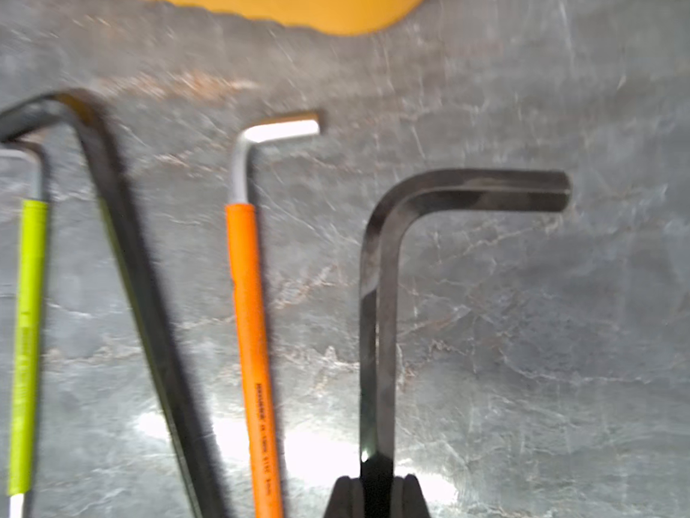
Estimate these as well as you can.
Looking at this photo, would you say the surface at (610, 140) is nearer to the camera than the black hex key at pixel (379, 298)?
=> no
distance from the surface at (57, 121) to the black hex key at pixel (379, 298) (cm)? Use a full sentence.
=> The surface at (57, 121) and the black hex key at pixel (379, 298) sit about 18.3 cm from each other.
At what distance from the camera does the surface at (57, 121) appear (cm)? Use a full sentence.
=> Seen from the camera, the surface at (57, 121) lies at a depth of 19.2 cm.
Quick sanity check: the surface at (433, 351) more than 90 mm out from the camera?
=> yes
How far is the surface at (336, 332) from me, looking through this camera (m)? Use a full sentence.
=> The camera is separated from the surface at (336, 332) by 0.174 m.
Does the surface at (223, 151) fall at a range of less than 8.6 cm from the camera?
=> no
